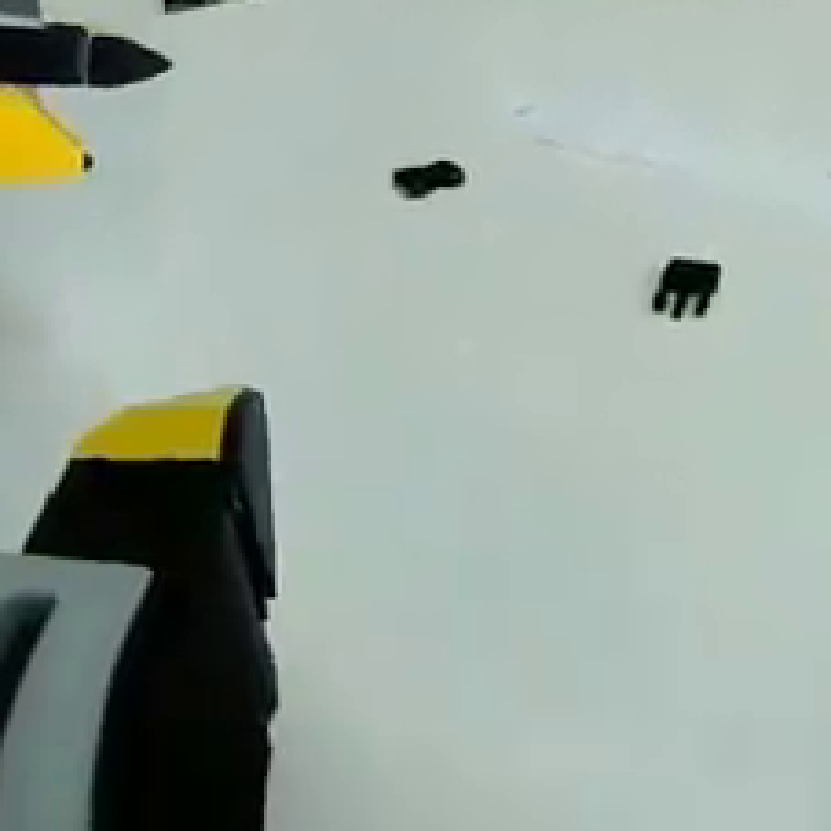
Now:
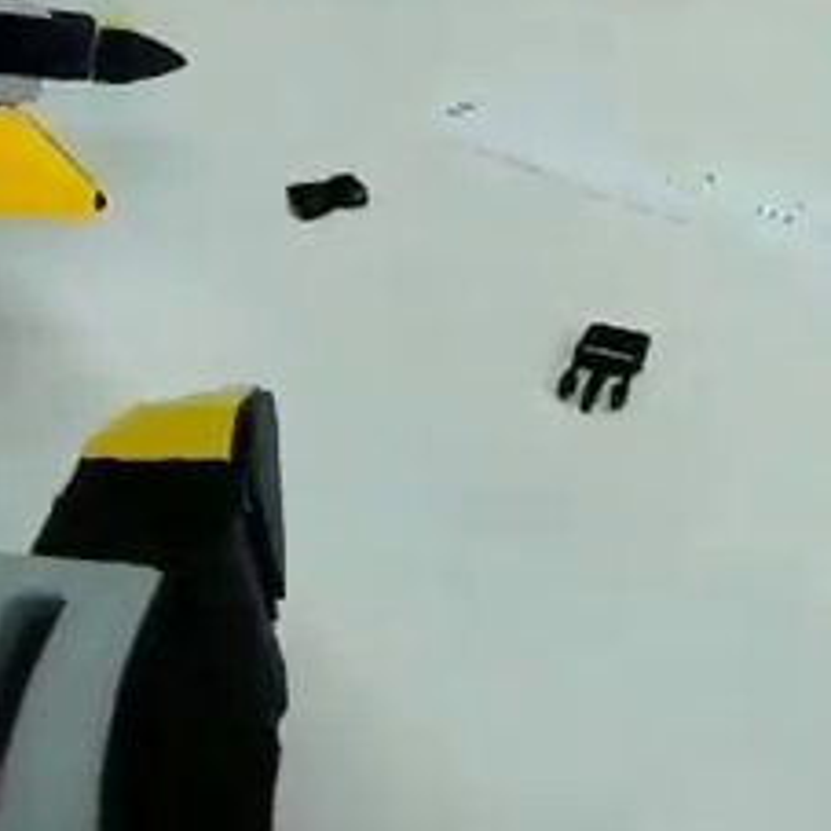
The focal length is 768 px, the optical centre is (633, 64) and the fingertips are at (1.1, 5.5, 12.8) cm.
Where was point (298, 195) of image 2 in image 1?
[404, 178]
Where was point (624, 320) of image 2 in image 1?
[699, 254]
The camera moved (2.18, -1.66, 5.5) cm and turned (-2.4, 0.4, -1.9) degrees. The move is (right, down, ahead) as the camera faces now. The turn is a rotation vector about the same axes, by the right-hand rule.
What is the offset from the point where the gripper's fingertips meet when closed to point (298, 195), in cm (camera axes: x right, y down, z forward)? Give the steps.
In image 1: (404, 178)
Lens distortion: too large to triangulate
Depth by eye ~ 27.1 cm
Right of the camera ~ -12.8 cm
Down from the camera ~ 5.0 cm
From the fingertips = (right, down, depth) - fingertips = (-12.8, 5.0, 27.1) - (1.1, 5.5, 12.8) = (-13.9, -0.5, 14.3) cm
If I closed now, would that point be between the fingertips? no
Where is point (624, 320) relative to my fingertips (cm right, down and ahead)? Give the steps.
In image 1: (699, 254)
Lens distortion: small
Corrected for the turn = (699, 254) rotated by (2.4, -0.4, 1.9) degrees = (687, 222)
Shift in y = 222 - 320 = -98 px
Pixels from centre = 222 - 64 = 158 px
Depth = (focal length * move down - pixels from centre * move ahead) / shift = (768 * (-1.66) - 158 * 5.5) / (-98) = (-1274.88 - 869) / (-98) = -2143.88 / (-98) = 21.9 cm
Right of the camera ~ -0.3 cm
Down from the camera ~ 7.6 cm
From the fingertips = (right, down, depth) - fingertips = (-0.3, 7.6, 21.9) - (1.1, 5.5, 12.8) = (-1.4, 2.1, 9.1) cm
If I closed now, would that point be between the fingertips? no
